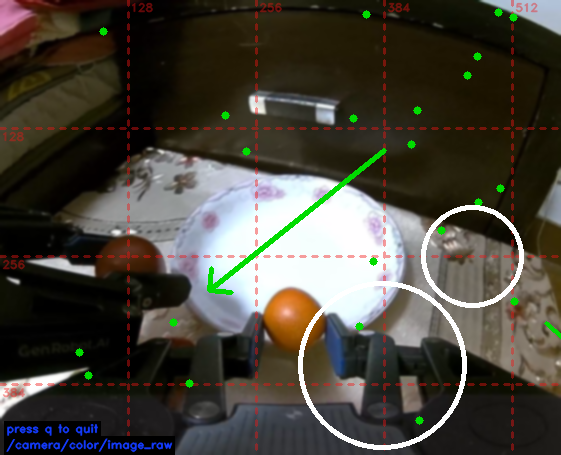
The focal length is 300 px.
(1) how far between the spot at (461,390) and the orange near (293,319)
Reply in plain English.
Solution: Straight-line distance, the spot at (461,390) to the orange near (293,319): 8.0 centimeters.
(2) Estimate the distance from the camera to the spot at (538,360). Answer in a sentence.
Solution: The distance between the lens and the spot at (538,360) is 15.8 centimeters.
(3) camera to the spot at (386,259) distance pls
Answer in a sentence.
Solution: The spot at (386,259) sits 22.2 centimeters from the camera.
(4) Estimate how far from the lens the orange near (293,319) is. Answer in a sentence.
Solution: The scene depth at the orange near (293,319) is 12.6 centimeters.
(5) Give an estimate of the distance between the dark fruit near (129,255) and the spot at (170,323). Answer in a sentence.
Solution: From the dark fruit near (129,255) to the spot at (170,323) it is 8.9 centimeters.
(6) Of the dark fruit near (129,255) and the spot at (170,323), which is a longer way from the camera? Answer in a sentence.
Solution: Of the dark fruit near (129,255) and the spot at (170,323), the camera is farther from the spot at (170,323).
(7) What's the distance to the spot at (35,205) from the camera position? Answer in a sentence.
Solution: The depth of the spot at (35,205) is 29.2 centimeters.
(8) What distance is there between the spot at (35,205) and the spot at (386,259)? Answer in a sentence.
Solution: The spot at (35,205) and the spot at (386,259) are 40.1 centimeters apart.
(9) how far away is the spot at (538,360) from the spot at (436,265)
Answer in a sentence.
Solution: Between the spot at (436,265) and the spot at (538,360), the distance is 12.8 centimeters.
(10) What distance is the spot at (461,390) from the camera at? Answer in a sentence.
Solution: Measured from the camera, the spot at (461,390) is 5.4 centimeters away.
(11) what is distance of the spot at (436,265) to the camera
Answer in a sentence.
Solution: As far as I can tell, the spot at (436,265) is 24.3 centimeters from the camera.
